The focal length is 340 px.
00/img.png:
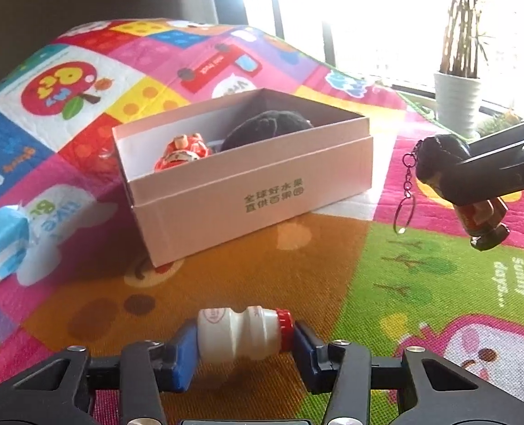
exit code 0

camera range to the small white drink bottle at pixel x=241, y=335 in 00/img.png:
0.135 metres.
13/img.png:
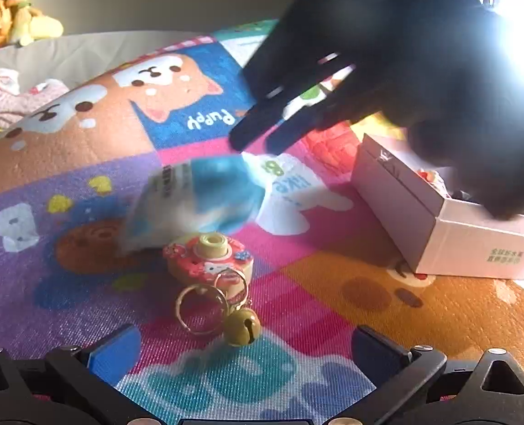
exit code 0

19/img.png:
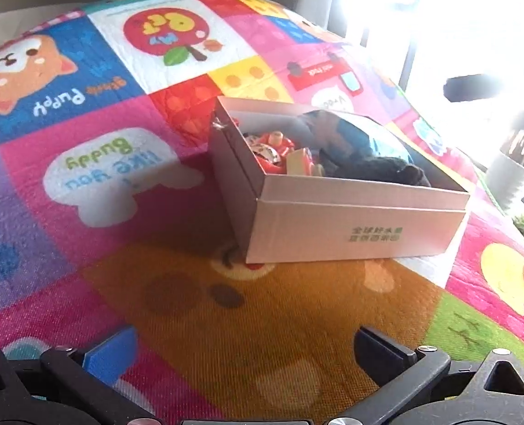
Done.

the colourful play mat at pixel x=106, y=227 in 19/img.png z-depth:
0.241 metres.
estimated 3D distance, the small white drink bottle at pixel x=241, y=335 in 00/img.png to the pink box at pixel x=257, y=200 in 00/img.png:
0.126 metres.
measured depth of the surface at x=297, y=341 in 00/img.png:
0.124 metres.
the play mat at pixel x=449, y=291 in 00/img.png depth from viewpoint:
0.180 metres.
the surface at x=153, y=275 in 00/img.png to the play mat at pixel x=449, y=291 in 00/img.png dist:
0.194 metres.
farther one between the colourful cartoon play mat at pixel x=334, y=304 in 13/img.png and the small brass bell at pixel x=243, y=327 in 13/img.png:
The colourful cartoon play mat.
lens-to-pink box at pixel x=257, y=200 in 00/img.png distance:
0.246 metres.
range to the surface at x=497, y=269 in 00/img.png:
0.186 metres.
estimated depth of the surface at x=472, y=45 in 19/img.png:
2.145 metres.
